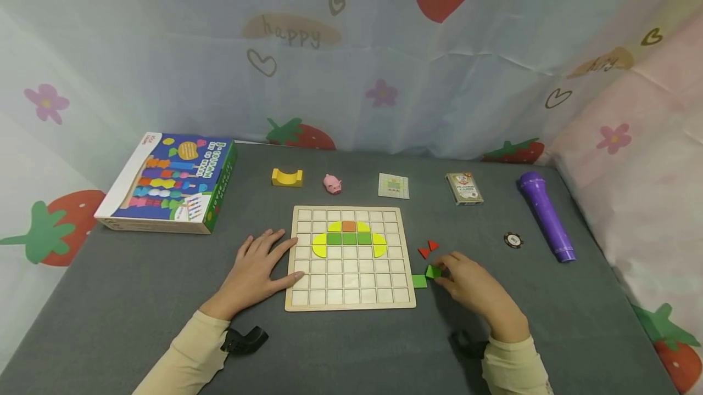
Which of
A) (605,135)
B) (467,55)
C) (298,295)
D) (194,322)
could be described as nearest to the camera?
(194,322)

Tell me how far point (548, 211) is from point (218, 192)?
0.69 metres

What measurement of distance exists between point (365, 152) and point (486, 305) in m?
0.47

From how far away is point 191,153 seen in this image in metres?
0.56

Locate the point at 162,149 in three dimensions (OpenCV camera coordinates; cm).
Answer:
(-38.1, -10.6, 55.8)

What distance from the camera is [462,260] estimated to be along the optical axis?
46.1 centimetres

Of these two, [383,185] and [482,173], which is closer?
[383,185]

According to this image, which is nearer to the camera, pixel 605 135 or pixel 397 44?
pixel 397 44

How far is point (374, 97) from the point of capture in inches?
23.08

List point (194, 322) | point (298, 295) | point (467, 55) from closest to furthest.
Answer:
point (194, 322) < point (298, 295) < point (467, 55)

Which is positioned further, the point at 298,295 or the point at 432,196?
the point at 432,196

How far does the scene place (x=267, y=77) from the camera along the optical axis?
1.731ft

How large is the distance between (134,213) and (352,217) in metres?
0.38

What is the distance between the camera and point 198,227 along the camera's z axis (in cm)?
49.0

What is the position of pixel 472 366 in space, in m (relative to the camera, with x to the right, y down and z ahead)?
(0.177, 0.283, 0.424)

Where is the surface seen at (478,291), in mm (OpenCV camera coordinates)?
(183, 155, 418)

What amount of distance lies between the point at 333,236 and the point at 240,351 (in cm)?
24.5

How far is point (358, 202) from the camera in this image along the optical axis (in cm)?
60.4

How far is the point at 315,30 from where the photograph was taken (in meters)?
0.44

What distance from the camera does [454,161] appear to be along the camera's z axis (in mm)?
740

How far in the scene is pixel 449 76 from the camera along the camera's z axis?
56.1 cm

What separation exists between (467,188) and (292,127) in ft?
1.40

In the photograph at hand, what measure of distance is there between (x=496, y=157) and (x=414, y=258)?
41.8 cm
